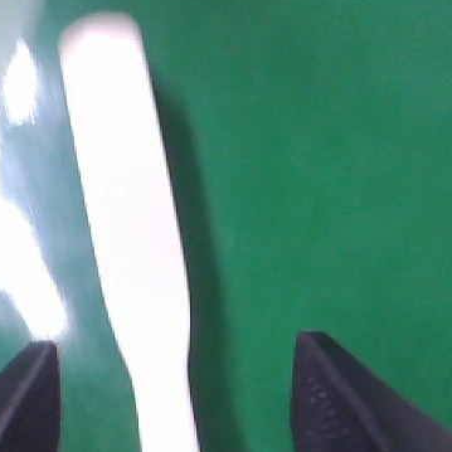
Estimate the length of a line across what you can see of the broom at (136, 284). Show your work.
Physical size ≈ 3.7 cm
Endpoints: (102, 291), (186, 275)
Size in the image = √((186 - 102)² + (291 - 275)²) = 86 px
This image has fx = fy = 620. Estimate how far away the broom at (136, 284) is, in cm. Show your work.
Depth = focal length · physical size / size in the image = 620 · 3.7 / 86 = 26.7 cm
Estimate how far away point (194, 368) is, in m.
0.313
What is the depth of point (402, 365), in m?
0.310
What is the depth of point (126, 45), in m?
0.278
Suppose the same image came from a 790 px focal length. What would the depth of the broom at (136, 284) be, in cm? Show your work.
Depth = focal length · physical size / size in the image = 790 · 3.7 / 86 = 34.0 cm
